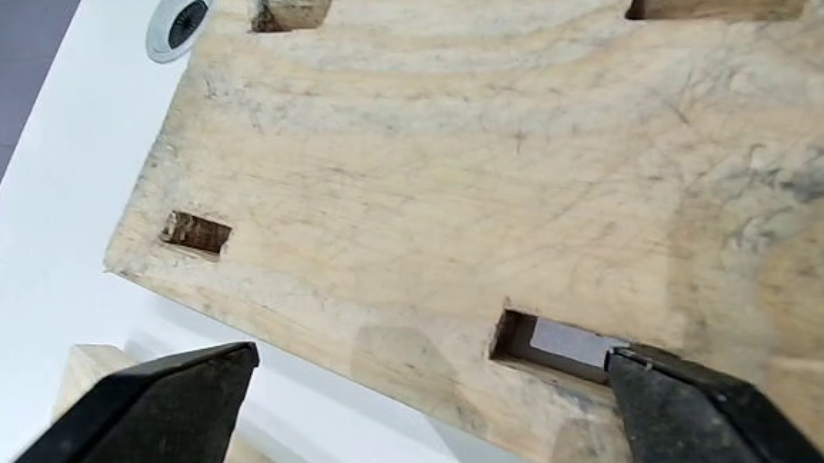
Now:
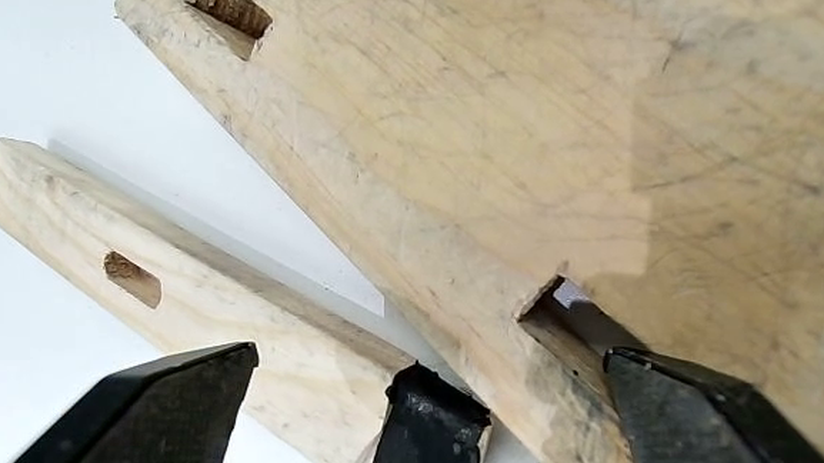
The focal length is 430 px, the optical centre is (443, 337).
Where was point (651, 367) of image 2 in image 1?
on the gripper
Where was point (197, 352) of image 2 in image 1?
on the gripper
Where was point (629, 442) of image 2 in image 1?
moved
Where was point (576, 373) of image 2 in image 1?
moved
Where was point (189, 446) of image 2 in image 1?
on the gripper
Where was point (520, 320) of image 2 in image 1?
moved
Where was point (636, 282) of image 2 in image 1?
moved
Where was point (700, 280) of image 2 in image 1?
moved
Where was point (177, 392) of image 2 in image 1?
on the gripper
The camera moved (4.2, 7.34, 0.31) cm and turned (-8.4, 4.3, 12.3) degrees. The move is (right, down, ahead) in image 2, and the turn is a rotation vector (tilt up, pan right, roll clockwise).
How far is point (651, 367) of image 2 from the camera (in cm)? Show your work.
Same point in image 1: it moves with the camera, so can't triangulate
Estimated depth ≈ 7.6 cm
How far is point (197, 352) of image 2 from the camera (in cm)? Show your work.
Same point in image 1: it moves with the camera, so can't triangulate
Estimated depth ≈ 8.8 cm
